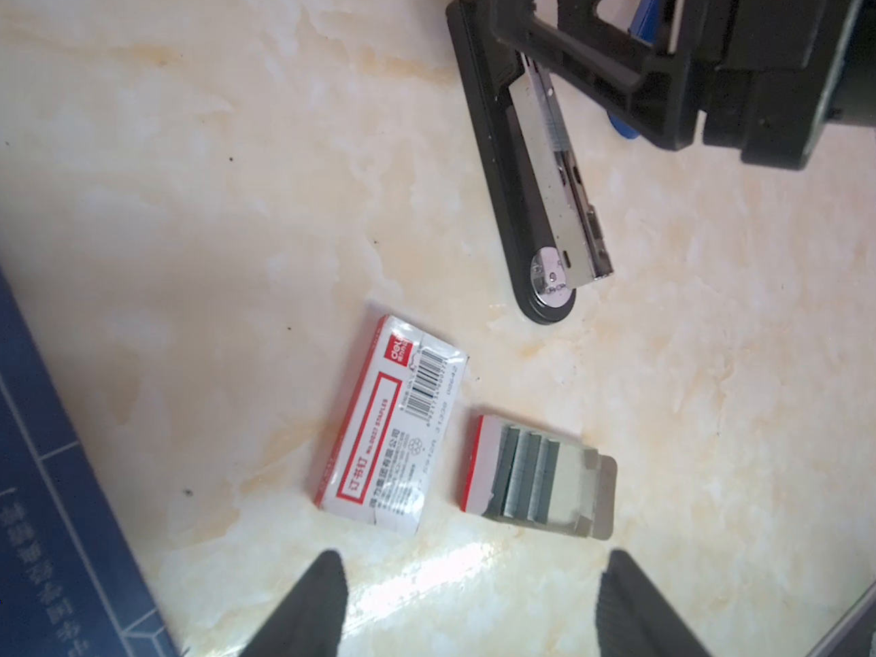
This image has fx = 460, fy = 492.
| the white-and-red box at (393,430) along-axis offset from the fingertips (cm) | 7.2 |
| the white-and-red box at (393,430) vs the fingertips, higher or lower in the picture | higher |
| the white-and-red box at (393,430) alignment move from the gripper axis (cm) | 2.7 left; 2.4 down |
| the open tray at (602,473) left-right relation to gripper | right |
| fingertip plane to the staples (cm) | 8.9 |
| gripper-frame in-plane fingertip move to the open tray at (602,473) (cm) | 6.8 right; 8.2 down |
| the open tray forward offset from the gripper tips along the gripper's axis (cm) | 10.9 |
